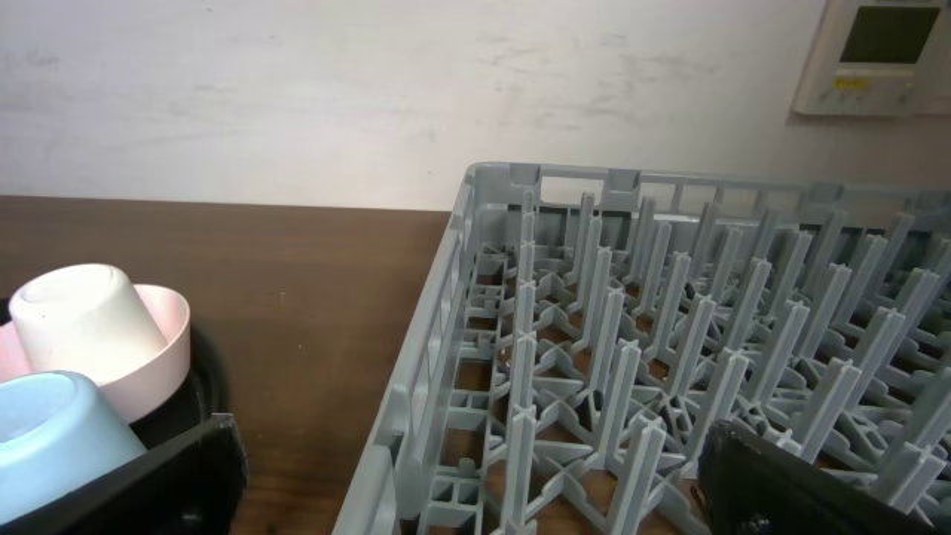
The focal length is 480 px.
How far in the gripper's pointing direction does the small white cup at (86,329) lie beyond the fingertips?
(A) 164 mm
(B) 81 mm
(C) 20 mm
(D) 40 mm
A
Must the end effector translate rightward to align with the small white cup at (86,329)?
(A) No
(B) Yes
A
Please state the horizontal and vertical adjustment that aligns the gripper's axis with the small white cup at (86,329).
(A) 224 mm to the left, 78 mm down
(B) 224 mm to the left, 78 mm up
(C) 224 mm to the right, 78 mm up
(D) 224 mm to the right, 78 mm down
A
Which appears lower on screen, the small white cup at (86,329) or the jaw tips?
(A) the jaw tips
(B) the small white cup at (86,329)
A
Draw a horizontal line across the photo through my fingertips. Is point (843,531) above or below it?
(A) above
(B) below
B
